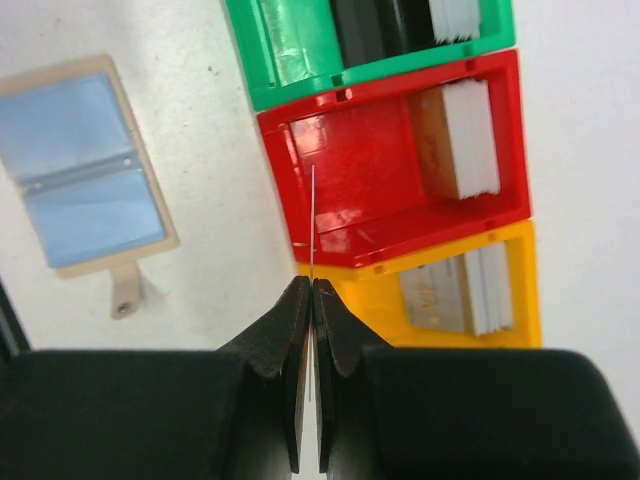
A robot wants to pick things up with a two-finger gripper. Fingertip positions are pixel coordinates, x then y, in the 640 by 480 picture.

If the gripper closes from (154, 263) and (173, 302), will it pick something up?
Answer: No

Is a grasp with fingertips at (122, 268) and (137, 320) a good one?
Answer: Yes

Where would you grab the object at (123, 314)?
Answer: [[119, 275], [138, 314]]

